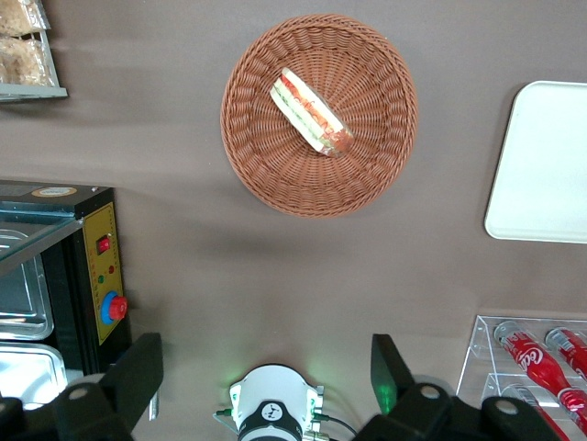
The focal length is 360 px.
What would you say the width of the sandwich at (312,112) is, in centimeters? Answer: 5.3
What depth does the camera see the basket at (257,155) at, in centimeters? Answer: 58.6
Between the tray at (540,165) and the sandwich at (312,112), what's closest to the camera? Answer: sandwich
